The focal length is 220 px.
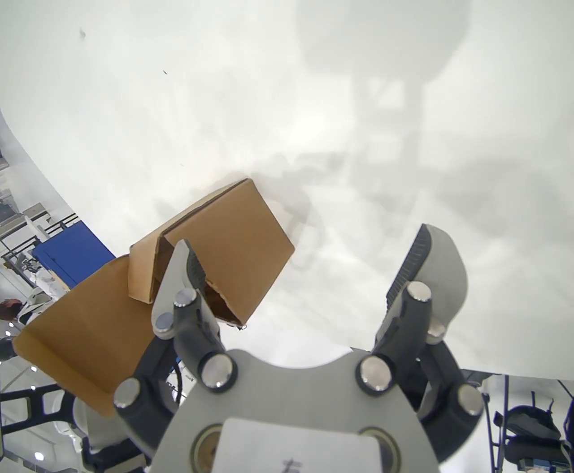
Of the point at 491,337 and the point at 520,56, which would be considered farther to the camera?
the point at 491,337

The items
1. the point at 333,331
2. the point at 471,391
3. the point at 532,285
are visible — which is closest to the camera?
the point at 471,391

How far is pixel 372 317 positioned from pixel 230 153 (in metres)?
0.196

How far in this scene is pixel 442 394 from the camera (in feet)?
0.219

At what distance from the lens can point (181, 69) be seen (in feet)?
0.459

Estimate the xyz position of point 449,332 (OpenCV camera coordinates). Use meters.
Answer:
(0.125, 0.088, 0.176)

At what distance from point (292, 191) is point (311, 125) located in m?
0.049

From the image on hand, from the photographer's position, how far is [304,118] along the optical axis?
125mm

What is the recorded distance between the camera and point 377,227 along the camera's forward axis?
0.146 metres

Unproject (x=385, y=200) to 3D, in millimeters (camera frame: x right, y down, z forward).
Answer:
(54, -16, 133)

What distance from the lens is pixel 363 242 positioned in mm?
159

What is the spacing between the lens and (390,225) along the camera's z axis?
0.141 meters

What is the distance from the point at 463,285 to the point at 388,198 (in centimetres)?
6.5

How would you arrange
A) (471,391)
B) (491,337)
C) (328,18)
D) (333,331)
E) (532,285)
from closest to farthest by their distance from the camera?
(471,391)
(328,18)
(532,285)
(491,337)
(333,331)

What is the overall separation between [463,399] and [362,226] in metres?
0.105

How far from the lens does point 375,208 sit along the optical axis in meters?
0.139

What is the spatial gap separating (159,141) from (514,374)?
377mm

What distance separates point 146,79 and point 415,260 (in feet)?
0.736

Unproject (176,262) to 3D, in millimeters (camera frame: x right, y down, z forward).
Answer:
(-56, 16, 96)

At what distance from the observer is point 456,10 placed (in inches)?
2.94

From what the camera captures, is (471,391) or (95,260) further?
(95,260)

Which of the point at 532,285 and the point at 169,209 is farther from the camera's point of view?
the point at 169,209

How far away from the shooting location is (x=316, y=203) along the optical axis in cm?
15.6
